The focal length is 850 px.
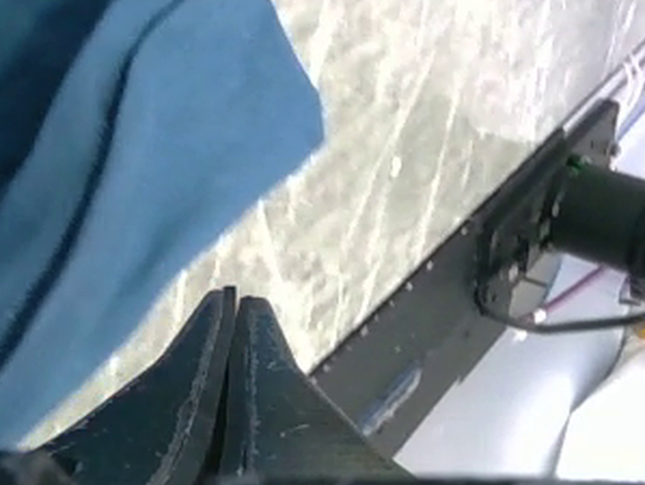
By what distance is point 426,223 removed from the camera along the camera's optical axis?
439 mm

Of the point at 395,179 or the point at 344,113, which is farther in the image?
the point at 395,179

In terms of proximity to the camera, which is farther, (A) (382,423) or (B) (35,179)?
(A) (382,423)

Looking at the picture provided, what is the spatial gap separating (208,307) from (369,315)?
0.955 ft

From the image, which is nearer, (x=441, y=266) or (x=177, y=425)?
(x=177, y=425)

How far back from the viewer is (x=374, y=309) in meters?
0.423

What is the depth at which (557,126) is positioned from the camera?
21.96 inches

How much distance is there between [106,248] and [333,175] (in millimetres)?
164

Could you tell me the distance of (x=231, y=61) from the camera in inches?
8.79

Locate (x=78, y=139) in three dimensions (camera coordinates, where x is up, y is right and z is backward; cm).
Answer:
(2.3, -5.4, -18.3)

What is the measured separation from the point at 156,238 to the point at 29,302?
57mm

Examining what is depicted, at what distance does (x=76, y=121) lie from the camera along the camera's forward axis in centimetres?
18.3

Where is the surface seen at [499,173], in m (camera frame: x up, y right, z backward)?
(0.041, 0.103, -0.501)

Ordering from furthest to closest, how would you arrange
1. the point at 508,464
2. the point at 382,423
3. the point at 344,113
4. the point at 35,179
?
1. the point at 508,464
2. the point at 382,423
3. the point at 344,113
4. the point at 35,179

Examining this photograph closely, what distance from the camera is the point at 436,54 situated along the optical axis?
15.22 inches

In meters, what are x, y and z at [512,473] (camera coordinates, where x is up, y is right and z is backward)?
(-0.203, 0.167, -0.760)

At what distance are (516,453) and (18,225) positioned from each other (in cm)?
65.5

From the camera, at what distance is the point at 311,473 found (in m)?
0.075

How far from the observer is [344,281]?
38.5cm

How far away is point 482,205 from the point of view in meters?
0.496

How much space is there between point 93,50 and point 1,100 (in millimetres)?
30

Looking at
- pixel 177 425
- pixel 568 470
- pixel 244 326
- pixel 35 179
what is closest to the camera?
pixel 177 425

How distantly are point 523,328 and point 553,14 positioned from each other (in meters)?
0.217
